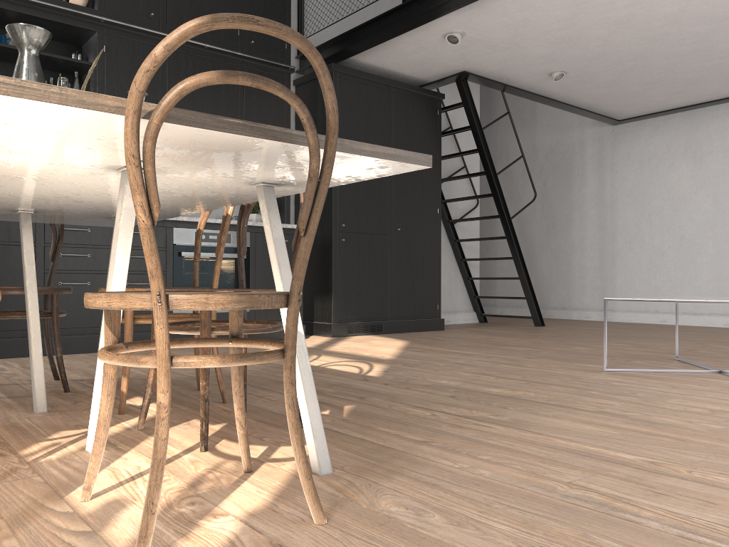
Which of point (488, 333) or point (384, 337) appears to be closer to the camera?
point (384, 337)

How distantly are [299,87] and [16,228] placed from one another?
291cm

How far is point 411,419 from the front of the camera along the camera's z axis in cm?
219

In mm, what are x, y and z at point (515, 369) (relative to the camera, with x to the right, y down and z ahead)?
(827, 496, 3466)

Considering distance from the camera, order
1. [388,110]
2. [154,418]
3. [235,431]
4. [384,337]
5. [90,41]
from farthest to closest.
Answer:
[388,110]
[384,337]
[90,41]
[154,418]
[235,431]

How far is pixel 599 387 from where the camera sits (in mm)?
2878

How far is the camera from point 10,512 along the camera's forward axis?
129 centimetres

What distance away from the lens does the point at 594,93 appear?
6612 millimetres

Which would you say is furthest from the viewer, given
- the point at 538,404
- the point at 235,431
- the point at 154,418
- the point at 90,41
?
the point at 90,41

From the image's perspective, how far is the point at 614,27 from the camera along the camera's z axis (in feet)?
16.1

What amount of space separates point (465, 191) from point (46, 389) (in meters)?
5.57

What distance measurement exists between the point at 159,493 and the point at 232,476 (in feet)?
1.55

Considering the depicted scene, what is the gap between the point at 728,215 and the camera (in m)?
6.86

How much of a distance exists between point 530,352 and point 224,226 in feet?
8.61

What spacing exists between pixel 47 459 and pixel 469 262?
6.22 meters

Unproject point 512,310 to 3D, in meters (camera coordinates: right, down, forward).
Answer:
(2.12, 0.45, 9.06)

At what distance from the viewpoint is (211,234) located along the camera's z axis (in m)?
4.75

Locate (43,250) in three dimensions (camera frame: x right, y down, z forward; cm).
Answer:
(-205, -18, 402)

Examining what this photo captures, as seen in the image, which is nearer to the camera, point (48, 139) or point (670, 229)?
point (48, 139)

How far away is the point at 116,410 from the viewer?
7.60ft

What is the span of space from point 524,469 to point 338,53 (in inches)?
180

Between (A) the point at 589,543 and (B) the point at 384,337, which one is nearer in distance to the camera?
(A) the point at 589,543

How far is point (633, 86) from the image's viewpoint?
6368 millimetres
